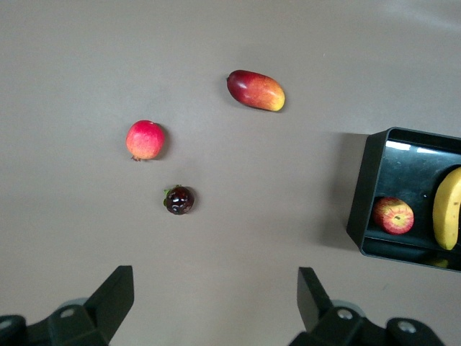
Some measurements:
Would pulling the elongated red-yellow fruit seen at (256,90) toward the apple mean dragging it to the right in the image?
yes
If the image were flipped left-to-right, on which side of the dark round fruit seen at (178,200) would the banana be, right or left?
left
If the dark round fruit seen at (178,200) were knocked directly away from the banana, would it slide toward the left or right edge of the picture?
left
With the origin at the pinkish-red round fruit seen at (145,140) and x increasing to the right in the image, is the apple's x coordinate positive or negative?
positive
